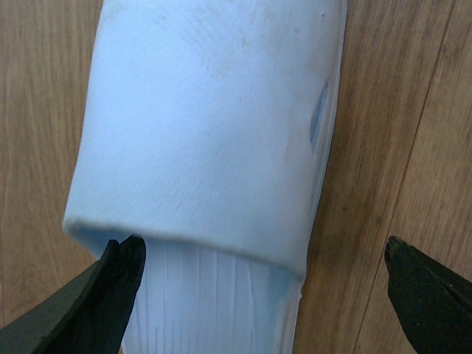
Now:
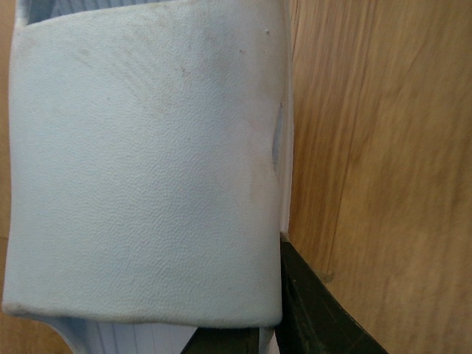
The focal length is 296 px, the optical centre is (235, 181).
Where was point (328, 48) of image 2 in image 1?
out of view
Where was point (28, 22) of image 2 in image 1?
out of view
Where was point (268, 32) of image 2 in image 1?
moved
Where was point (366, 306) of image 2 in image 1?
hidden
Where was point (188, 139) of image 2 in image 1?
moved
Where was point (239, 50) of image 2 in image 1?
moved
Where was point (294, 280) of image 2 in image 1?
on the gripper
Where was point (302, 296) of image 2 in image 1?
on the gripper
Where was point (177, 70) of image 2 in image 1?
moved
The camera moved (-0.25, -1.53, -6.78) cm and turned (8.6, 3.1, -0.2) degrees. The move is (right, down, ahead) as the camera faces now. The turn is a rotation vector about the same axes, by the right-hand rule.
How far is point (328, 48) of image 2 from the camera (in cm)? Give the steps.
Same point in image 1: out of view, so can't triangulate
Estimated depth ≈ 18.7 cm
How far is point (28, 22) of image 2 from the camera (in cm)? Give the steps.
Same point in image 1: out of view, so can't triangulate
Estimated depth ≈ 7.1 cm
